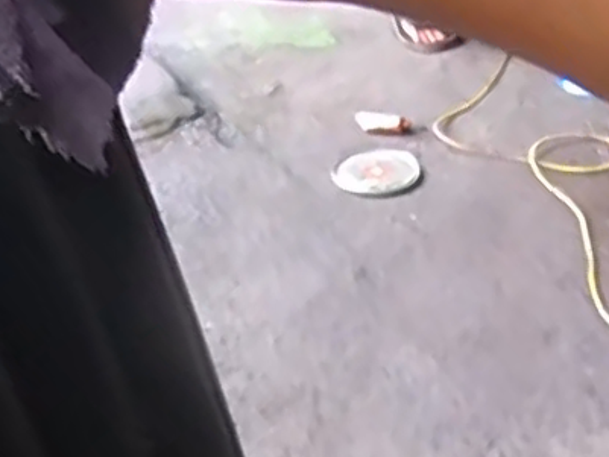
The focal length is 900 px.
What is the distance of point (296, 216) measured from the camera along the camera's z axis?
151.6 cm

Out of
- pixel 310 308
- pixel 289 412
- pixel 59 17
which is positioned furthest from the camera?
pixel 310 308

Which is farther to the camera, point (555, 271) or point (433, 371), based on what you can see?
point (555, 271)

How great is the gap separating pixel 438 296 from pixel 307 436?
12.55 inches

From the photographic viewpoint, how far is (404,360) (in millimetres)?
1210

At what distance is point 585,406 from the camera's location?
3.708 feet

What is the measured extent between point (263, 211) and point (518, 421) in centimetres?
60.5

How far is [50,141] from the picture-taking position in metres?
0.322

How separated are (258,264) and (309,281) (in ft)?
0.328

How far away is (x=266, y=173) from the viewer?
162.4cm

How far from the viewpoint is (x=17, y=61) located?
0.283 metres

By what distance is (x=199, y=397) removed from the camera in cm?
38.8

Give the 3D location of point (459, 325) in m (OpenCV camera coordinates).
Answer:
(0.220, 0.138, 1.259)

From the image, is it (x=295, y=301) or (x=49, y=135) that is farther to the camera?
(x=295, y=301)

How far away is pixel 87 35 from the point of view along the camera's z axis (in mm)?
314

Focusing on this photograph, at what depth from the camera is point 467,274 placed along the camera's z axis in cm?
134.7

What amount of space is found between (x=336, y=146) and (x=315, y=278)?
365 millimetres

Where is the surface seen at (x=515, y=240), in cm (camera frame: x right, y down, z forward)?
(33.3, 1.9, 139.5)

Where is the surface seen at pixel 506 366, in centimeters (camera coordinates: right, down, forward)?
(27.3, 18.7, 119.5)

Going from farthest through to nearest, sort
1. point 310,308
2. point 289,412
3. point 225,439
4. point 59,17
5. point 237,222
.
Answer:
point 237,222
point 310,308
point 289,412
point 225,439
point 59,17

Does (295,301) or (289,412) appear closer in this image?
(289,412)

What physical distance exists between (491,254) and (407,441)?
0.386 metres

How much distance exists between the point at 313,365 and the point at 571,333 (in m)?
0.363
